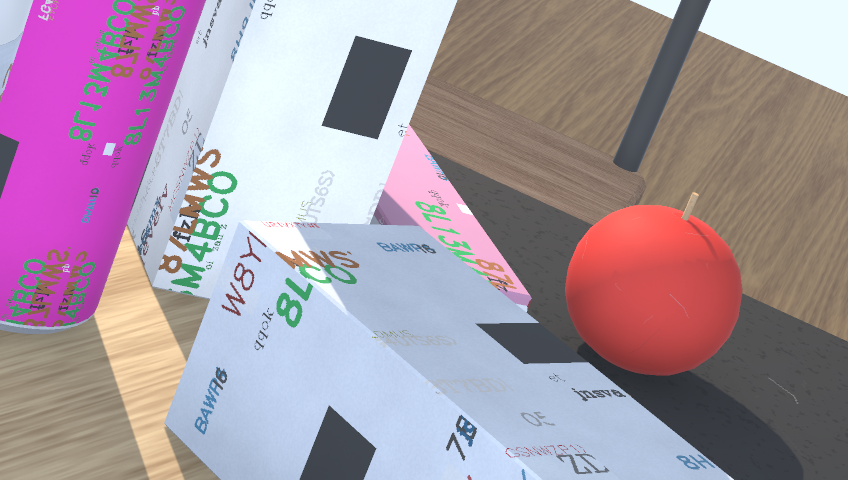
The surface at (568, 65) and the surface at (721, 90): distance? 0.393m
Quick one: the surface at (721, 90) or the surface at (592, 423), which is farther out from the camera? the surface at (721, 90)
Between the surface at (219, 177) and the surface at (416, 145), which is nearer the lens? the surface at (219, 177)
Which is farther away in this picture, the surface at (568, 65) or the surface at (132, 182)? the surface at (568, 65)
Tell me the distance from the viewpoint to the surface at (163, 132). 0.858m
